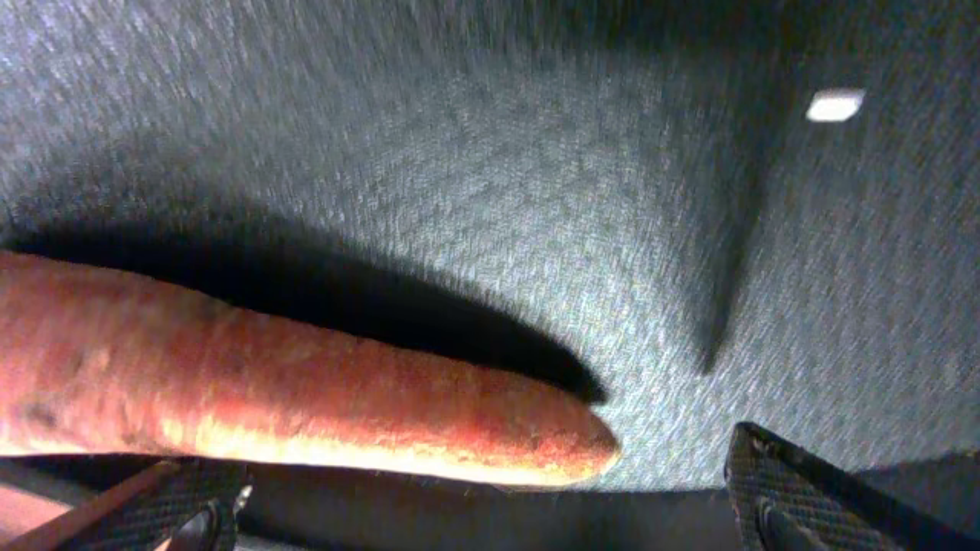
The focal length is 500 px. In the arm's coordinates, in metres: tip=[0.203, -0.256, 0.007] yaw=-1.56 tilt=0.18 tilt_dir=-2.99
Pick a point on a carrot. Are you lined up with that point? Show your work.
Carrot: at (147, 369)
Spot straight below the gripper: (484, 453)
Error right in the image ≈ -0.055 m
Error up in the image ≈ 0.024 m
Image right, in the arm's axes = (cos(yaw), sin(yaw)) = (cos(-1.56), sin(-1.56)) = (0.011, -1.000)
Image up, in the arm's axes = (-sin(yaw), cos(yaw)) = (1.000, 0.011)
Move = error right · image right + error up · image up = -0.055 · (0.011, -1.000) + 0.024 · (1.000, 0.011) = (0.023, 0.055) m
New position = tip + move = (0.203, -0.256) + (0.023, 0.055) = (0.226, -0.201) m
Length of the move = √(0.023² + 0.055²) = 0.060 m
Lined up (within 0.02 m)? 0.060 ≥ 0.02, so no
